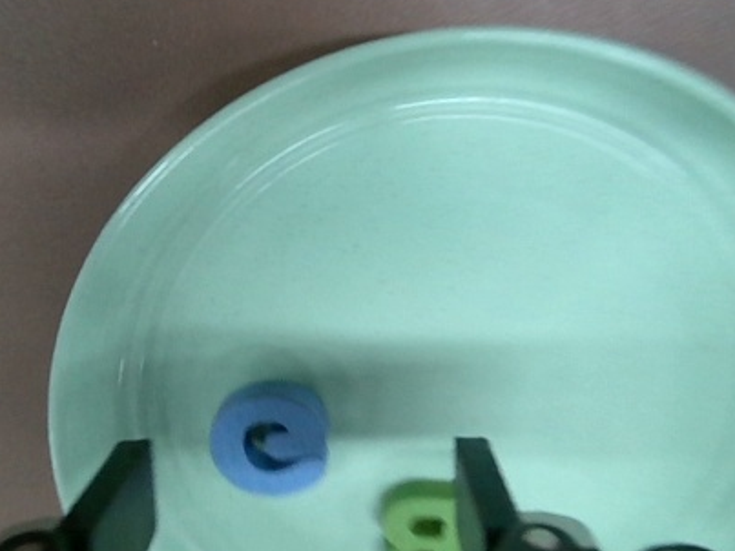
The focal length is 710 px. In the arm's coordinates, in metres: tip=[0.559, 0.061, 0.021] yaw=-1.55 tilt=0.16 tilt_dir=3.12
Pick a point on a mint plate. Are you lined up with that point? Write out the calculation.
Mint plate: at (637, 243)
Going straight down, the gripper lands at: (307, 414)
Error right in the picture ≈ 0.084 m
Error up in the picture ≈ 0.044 m
Picture right, in the arm's axes = (cos(yaw), sin(yaw)) = (cos(-1.55), sin(-1.55)) = (0.021, -1.000)
Picture up, in the arm's axes = (-sin(yaw), cos(yaw)) = (1.000, 0.021)
Move = error right · picture right + error up · picture up = 0.084 · (0.021, -1.000) + 0.044 · (1.000, 0.021) = (0.046, -0.083) m
Goal = tip + move = (0.559, 0.061) + (0.046, -0.083) = (0.605, -0.022) m
Distance to move = √(0.046² + (-0.083)²) = 0.095 m
Lined up (within 0.02 m)? 0.095 ≥ 0.02, so no
